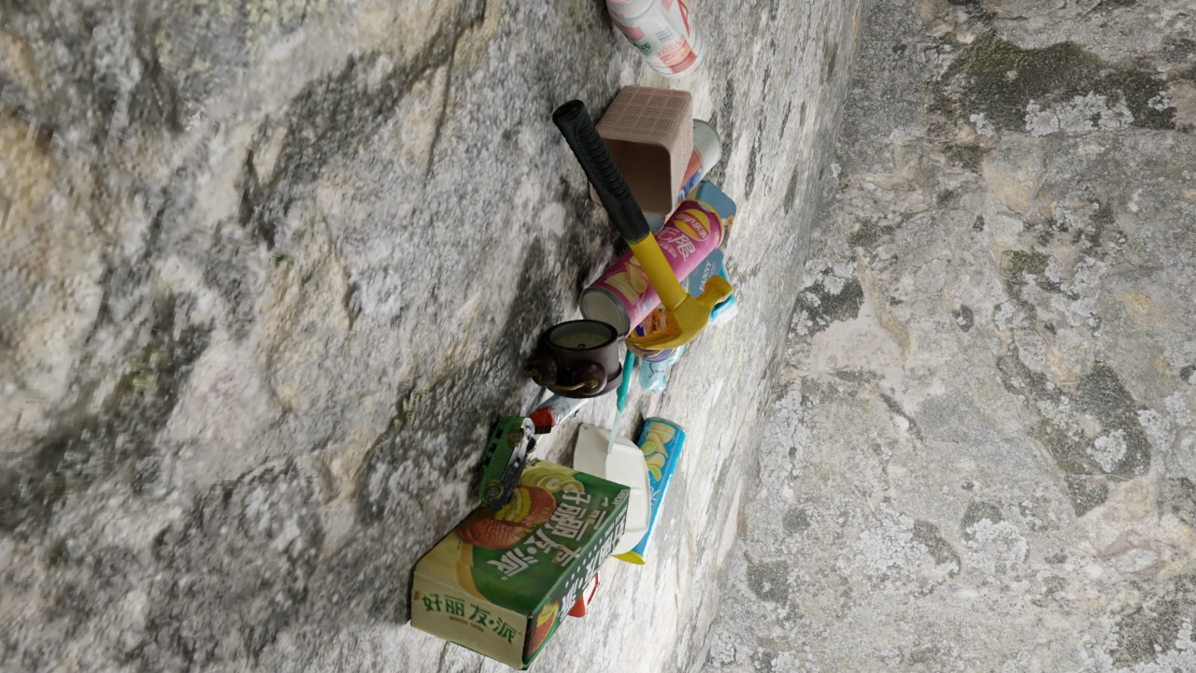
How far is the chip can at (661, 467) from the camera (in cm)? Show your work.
Edges: (666, 419), (625, 561)
Real size across the line of sight ≈ 22.1 cm
Apparent size = √((666 − 625)² + (561 − 419)²) = 148 px
Focal length ≈ 860 px
Distance = focal length × real size ÷ apparent size = 860 × 22.1 ÷ 148 = 128.4 cm
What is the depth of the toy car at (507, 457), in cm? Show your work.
Edges: (524, 416), (484, 505)
Real size across the line of sight ≈ 9.0 cm
Apparent size = √((524 − 484)² + (505 − 416)²) = 98 px
Distance = focal length × real size ÷ apparent size = 860 × 9.0 ÷ 98 = 79.0 cm
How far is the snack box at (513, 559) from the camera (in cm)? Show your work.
Edges: (578, 471), (454, 644)
Real size across the line of sight ≈ 19.9 cm
Apparent size = √((578 − 454)² + (644 − 471)²) = 213 px
Distance = focal length × real size ÷ apparent size = 860 × 19.9 ÷ 213 = 80.3 cm
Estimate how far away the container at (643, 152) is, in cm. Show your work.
Edges: (647, 87), (647, 216)
Real size across the line of sight ≈ 13.5 cm
Apparent size = 216 − 87 = 129 px
Distance = focal length × real size ÷ apparent size = 860 × 13.5 ÷ 129 = 90.0 cm
